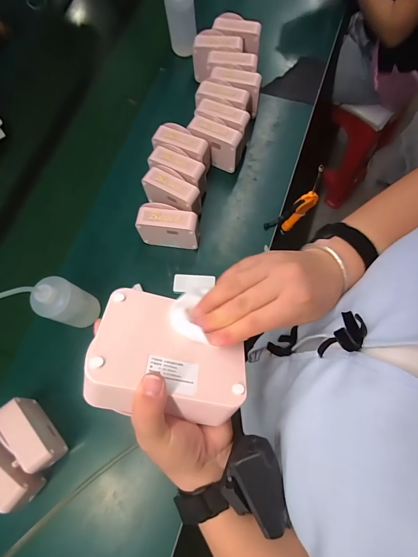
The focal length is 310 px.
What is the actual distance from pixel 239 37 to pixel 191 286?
2.081 ft

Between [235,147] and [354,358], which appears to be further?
[235,147]

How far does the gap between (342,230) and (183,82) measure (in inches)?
30.75

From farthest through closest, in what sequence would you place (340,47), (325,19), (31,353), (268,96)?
(340,47), (325,19), (268,96), (31,353)

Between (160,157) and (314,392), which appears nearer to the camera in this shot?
(314,392)

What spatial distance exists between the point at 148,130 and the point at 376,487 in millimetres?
828

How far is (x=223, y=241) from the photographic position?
27.73 inches

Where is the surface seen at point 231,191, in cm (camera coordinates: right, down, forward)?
(5.8, -20.9, 74.8)

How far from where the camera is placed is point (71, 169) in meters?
0.760

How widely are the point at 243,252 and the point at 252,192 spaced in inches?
6.47

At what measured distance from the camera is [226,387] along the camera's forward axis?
0.244 m

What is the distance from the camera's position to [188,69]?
0.872 metres

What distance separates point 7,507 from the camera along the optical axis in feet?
1.589

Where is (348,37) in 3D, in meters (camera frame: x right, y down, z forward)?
(0.446, -0.762, 0.985)

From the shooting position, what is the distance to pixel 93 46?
107.6cm

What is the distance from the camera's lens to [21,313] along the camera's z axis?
661 millimetres

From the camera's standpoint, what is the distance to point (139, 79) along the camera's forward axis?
36.98 inches

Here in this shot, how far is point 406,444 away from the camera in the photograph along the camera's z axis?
17.3 cm

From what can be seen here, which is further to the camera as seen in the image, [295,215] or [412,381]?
[295,215]

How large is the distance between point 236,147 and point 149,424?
627 mm

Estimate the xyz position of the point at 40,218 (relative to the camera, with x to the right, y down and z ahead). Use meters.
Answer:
(-0.381, -0.133, 0.710)

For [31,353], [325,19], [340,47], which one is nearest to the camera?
[31,353]

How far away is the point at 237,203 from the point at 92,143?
1.276 ft
